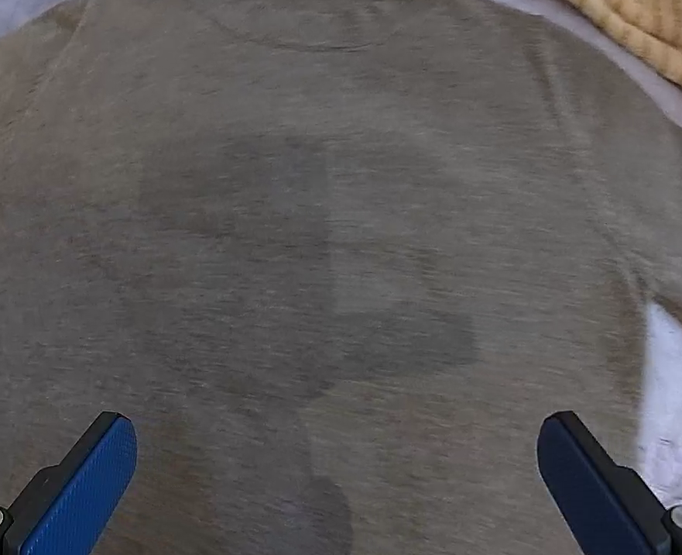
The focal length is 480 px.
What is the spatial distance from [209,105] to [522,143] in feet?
0.590

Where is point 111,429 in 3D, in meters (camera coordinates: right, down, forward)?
(-0.054, 0.036, 0.099)

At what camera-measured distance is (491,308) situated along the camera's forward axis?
0.219 meters

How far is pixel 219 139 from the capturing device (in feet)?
0.806

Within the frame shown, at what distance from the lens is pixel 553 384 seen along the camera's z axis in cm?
20.8

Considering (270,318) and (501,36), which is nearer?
(270,318)

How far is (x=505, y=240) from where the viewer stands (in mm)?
231

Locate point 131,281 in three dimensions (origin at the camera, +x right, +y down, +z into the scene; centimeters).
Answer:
(-10.2, 0.2, 21.6)

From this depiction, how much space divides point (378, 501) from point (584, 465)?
0.123 m

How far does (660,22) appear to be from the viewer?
0.846 ft

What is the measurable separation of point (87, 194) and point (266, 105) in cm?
11.2

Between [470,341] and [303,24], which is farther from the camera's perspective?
[303,24]

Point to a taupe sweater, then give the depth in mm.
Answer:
(317, 187), 239 mm

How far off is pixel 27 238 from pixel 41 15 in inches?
7.75

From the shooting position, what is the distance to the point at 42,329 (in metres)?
0.205

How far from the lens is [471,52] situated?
26.6 cm

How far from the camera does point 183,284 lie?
0.217 metres
